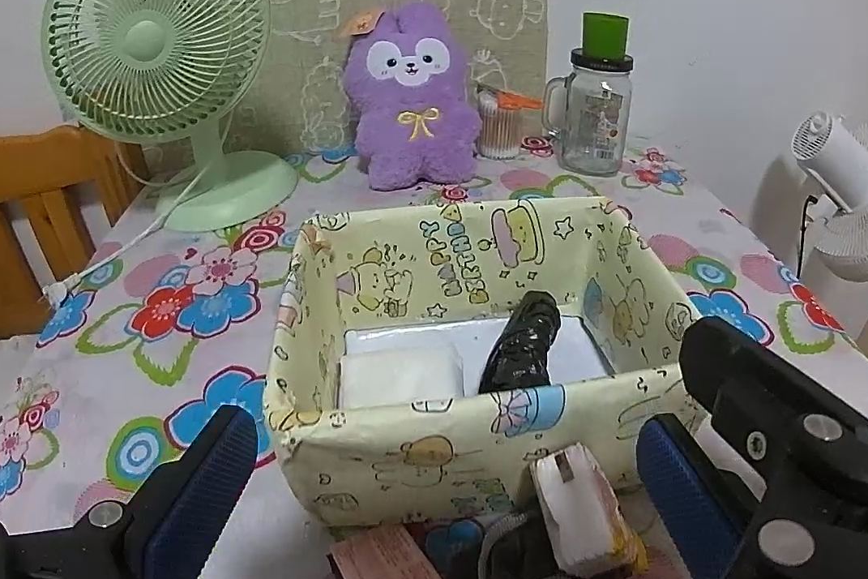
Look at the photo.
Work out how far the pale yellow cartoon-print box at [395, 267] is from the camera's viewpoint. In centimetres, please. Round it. 31 centimetres.
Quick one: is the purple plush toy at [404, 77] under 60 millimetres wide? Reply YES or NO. NO.
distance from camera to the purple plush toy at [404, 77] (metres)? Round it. 0.50 metres.
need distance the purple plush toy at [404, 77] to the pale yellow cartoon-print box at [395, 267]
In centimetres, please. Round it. 28 centimetres.
